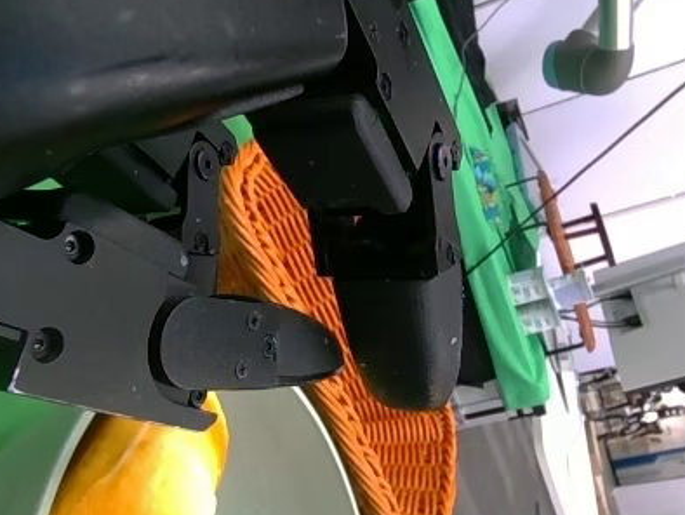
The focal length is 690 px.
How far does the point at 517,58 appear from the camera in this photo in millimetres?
1870

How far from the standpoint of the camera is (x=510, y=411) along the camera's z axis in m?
1.111

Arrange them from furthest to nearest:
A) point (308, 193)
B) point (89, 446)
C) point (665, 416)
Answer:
point (665, 416) > point (89, 446) > point (308, 193)

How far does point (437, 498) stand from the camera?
1.587 ft

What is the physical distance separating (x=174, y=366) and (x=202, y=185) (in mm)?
41

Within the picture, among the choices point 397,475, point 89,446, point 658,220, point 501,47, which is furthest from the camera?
point 658,220

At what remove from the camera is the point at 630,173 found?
203.1cm

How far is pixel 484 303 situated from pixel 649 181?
1257 millimetres

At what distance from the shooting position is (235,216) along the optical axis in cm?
32.3

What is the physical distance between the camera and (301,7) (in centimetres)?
9.4

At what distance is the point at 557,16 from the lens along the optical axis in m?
1.794

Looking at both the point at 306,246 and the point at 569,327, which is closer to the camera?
the point at 306,246

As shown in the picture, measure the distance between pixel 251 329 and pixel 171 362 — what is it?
25mm

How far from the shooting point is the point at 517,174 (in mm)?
1632

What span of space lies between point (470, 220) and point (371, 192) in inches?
34.93

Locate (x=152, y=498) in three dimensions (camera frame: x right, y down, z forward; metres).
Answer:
(-0.056, 0.070, 0.200)

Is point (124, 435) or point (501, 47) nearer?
point (124, 435)

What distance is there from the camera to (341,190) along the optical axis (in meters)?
0.139

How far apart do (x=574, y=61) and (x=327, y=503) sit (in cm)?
135.7

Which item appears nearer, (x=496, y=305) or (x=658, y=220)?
(x=496, y=305)

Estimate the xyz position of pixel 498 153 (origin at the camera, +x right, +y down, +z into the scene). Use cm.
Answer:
(32.7, -21.7, 142.5)

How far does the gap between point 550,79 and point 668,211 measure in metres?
0.826

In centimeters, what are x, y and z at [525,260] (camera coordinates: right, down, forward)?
(33.5, 0.5, 123.9)
